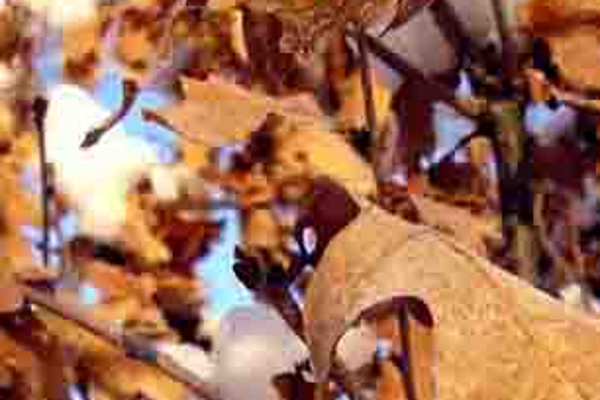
Check: the point at x=538, y=46 nearer than 30 inches to camera? Answer yes or no. yes
Straight-line distance, the snow clump at pixel x=97, y=163 to the tree branch at pixel x=120, y=340 in inches? 11.0
The point at x=250, y=363 from the point at x=563, y=128, distance in inches? 6.8
In this picture, how far from the camera is the snow clump at pixel x=97, y=163 in inches? 31.2
Which of the point at x=563, y=128 and the tree branch at pixel x=120, y=340 is at the front, depth-wise? tree branch at pixel x=120, y=340
Estimate the real-world distance between the point at x=538, y=46 and the point at x=448, y=177. [inches] 2.5
